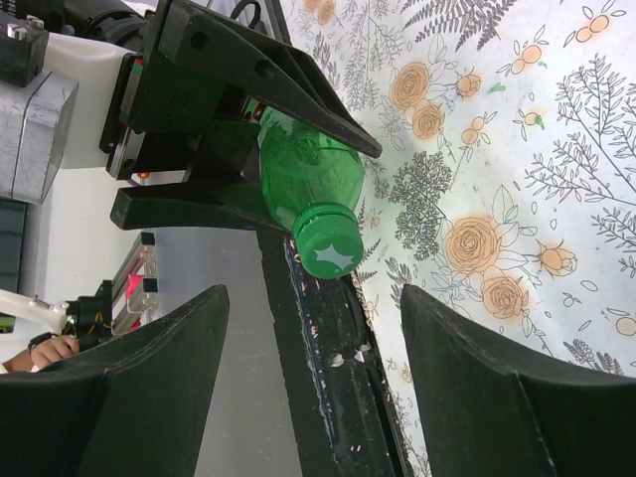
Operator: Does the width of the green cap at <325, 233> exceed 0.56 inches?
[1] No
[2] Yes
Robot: [2] Yes
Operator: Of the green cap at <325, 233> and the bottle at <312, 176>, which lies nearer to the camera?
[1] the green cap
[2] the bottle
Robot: [1] the green cap
